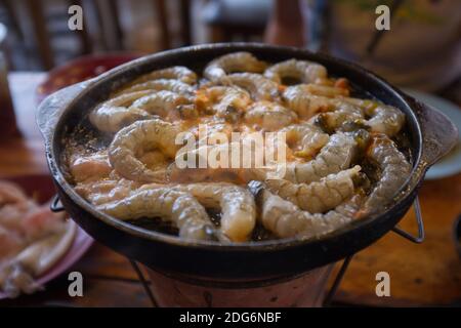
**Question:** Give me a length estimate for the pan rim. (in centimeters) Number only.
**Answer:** 23.7

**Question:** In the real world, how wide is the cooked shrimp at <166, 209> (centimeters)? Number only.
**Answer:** 1.9

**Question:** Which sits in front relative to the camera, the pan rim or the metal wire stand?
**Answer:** pan rim

